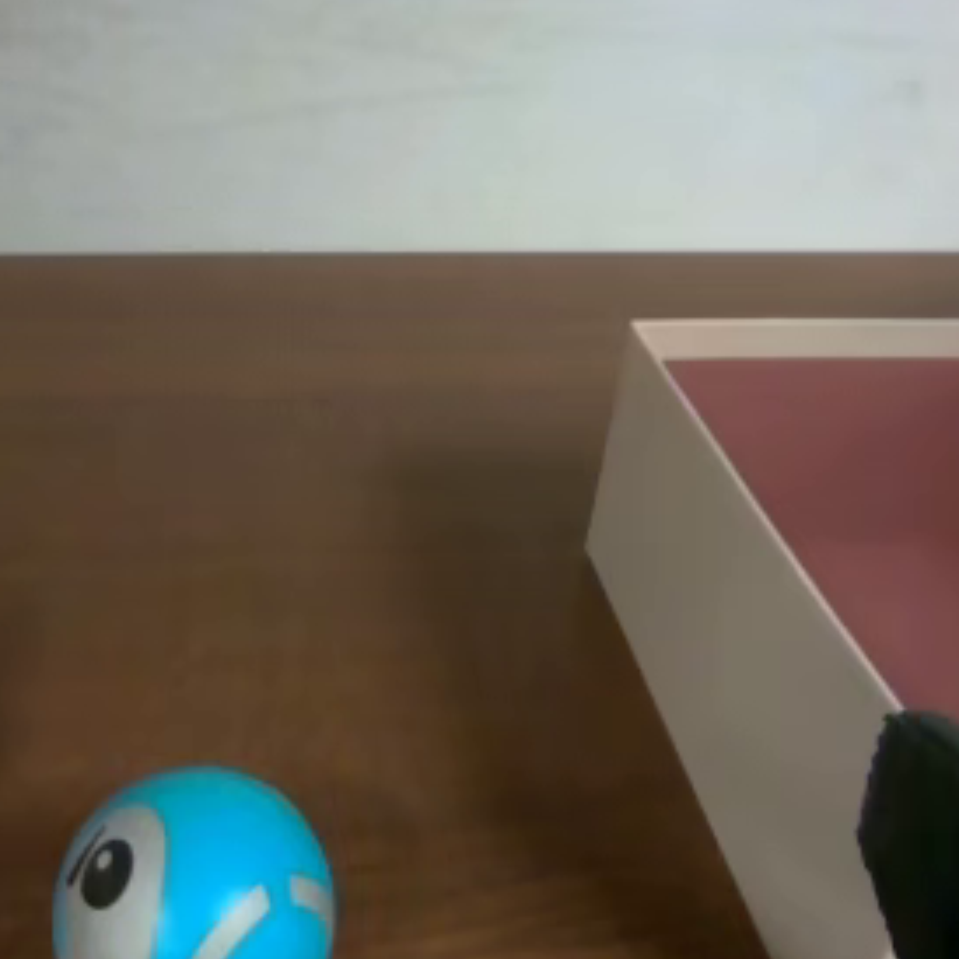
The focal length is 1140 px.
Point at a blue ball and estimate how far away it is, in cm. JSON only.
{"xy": [197, 876], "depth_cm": 22.0}
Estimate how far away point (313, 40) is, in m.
0.571
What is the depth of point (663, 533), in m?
0.338
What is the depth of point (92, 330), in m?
0.534
